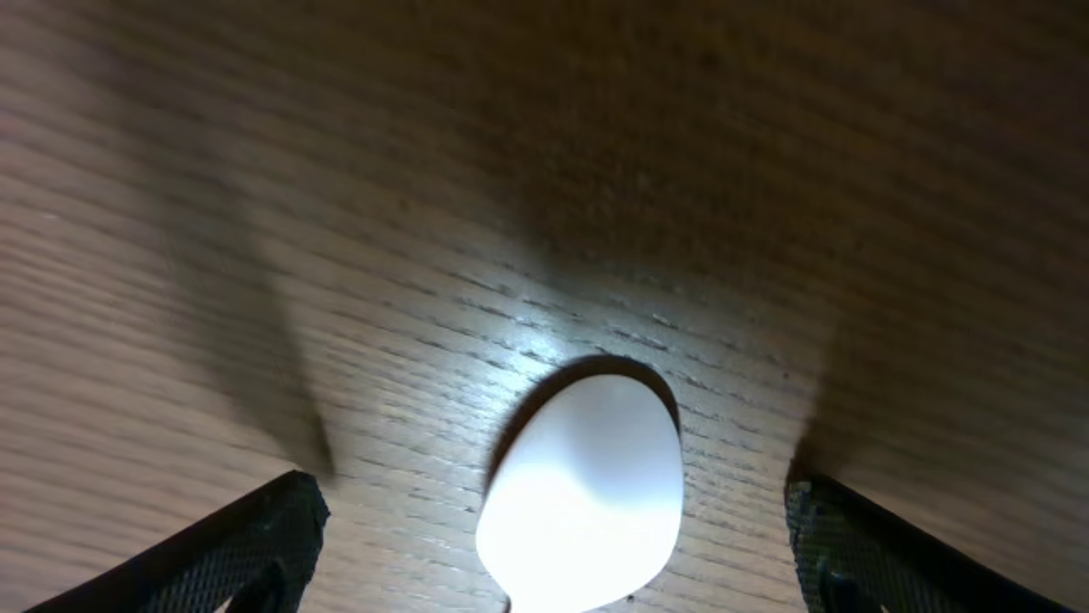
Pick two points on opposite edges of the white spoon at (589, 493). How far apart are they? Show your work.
Real size ≈ 3.3 cm
Edges: (487, 493), (683, 493)
Apparent size = 683 − 487 = 196 px
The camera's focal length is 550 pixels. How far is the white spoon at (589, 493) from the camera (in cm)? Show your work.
Distance = focal length × real size / apparent size = 550 × 3.3 / 196 = 9.3 cm
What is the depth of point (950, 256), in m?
0.075
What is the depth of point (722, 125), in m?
0.069
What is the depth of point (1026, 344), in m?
0.082
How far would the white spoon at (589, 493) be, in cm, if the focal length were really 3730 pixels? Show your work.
Distance = focal length × real size / apparent size = 3730 × 3.3 / 196 = 62.8 cm
